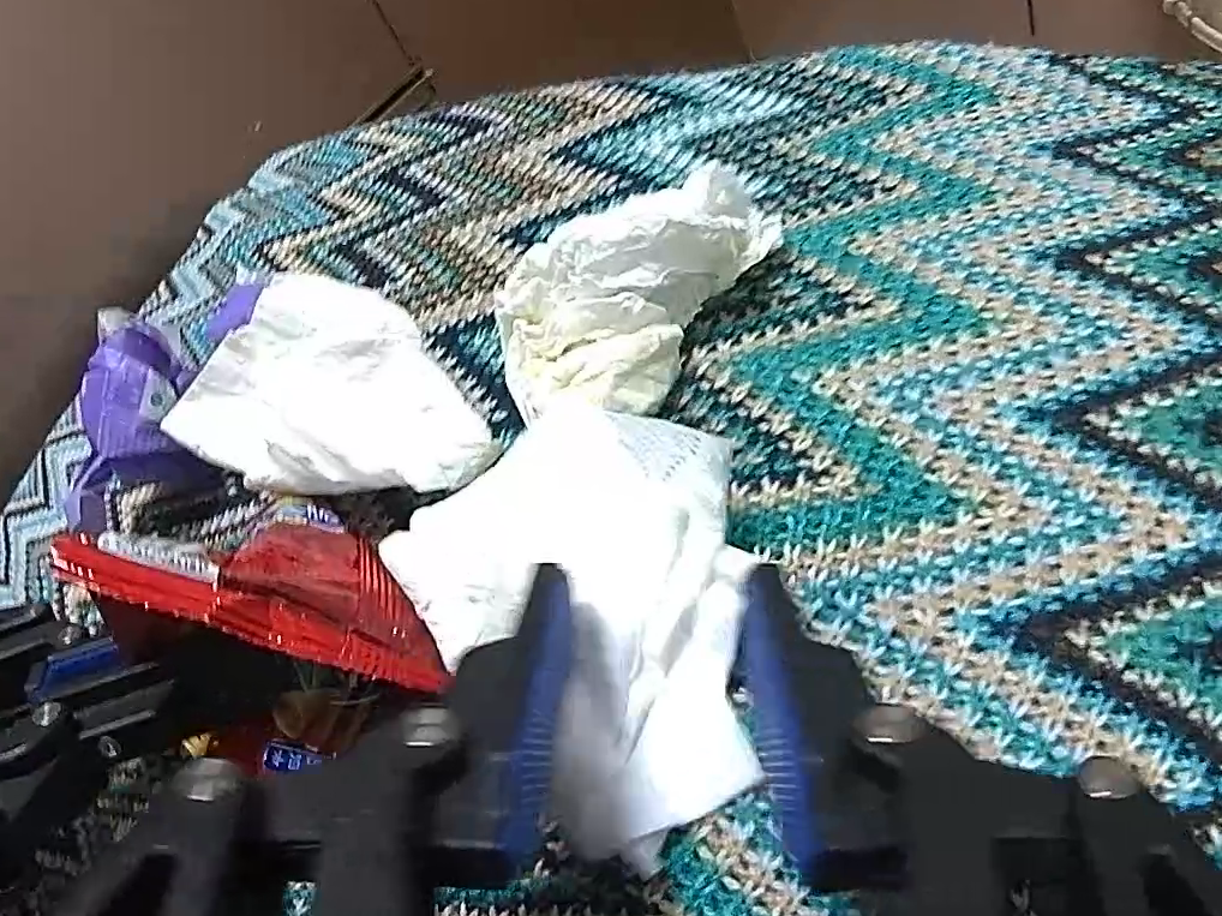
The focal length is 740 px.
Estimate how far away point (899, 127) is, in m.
0.19
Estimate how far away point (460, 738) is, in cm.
7.6
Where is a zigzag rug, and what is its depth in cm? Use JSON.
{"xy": [1191, 423], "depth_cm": 11.2}
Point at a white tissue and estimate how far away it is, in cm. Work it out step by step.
Position in the image: (597, 309)
Endpoints: (525, 418), (713, 165)
Size in the image = √((713 - 525)² + (418 - 165)²) = 315 px
True size ≈ 6.9 cm
Distance = focal length · true size / size in the image = 740 · 6.9 / 315 = 16.2 cm
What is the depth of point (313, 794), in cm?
6.8
